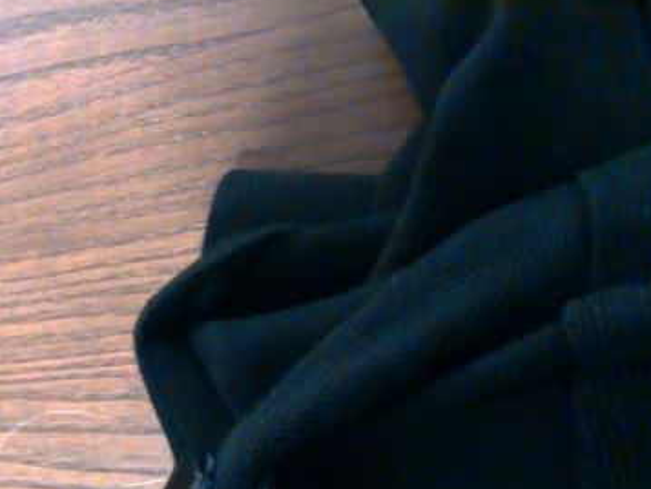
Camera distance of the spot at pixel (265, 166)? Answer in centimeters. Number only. 16.1
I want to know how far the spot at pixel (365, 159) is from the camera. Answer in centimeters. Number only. 15.5
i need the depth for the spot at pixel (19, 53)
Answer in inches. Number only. 6.9
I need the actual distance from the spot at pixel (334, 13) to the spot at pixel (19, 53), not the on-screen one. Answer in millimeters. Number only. 100
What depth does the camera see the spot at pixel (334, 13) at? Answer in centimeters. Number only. 15.6
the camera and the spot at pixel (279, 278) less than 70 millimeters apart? no
